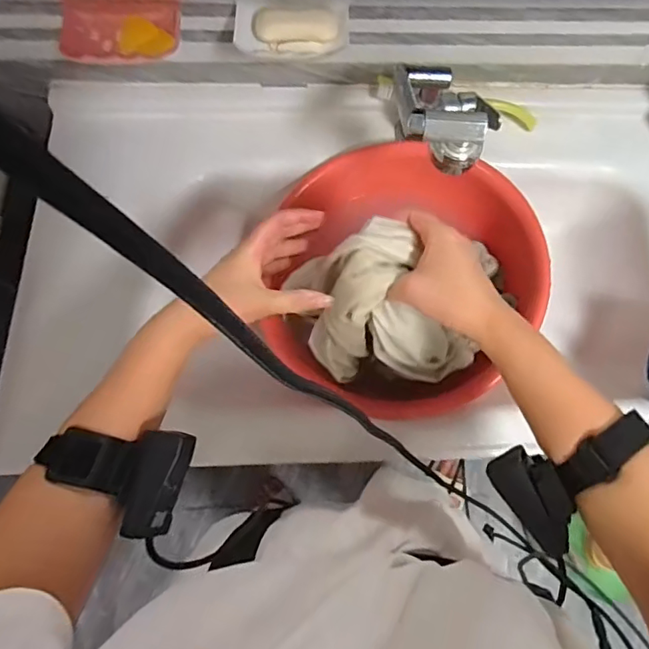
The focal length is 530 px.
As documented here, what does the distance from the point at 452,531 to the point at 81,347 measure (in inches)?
19.95

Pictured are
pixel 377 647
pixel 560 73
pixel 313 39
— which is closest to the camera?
pixel 377 647

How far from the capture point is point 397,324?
1.599ft

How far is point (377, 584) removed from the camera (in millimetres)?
384

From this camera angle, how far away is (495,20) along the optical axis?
59.1 cm

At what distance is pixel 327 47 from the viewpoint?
0.584m

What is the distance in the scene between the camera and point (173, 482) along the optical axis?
15.54 inches

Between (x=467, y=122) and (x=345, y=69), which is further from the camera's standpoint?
(x=345, y=69)

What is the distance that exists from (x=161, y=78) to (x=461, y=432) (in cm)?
62.3

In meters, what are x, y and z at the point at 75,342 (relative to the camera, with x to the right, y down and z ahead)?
(-0.315, 0.019, 0.712)

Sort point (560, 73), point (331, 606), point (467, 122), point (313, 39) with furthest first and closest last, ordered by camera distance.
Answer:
point (560, 73) → point (313, 39) → point (467, 122) → point (331, 606)

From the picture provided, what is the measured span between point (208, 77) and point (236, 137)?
92 millimetres

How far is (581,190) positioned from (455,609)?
60.9 cm

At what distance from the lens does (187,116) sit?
0.773 meters

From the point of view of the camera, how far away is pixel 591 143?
75.1cm

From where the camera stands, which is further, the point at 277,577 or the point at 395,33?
the point at 395,33

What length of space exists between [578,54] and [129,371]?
0.678 metres

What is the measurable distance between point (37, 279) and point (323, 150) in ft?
1.406

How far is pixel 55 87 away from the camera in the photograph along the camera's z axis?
2.464 feet

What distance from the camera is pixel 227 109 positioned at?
767mm

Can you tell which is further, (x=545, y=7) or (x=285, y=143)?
(x=285, y=143)

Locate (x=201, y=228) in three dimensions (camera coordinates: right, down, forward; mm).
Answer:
(-171, -138, 753)

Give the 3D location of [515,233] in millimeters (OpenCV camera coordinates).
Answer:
(249, -119, 656)
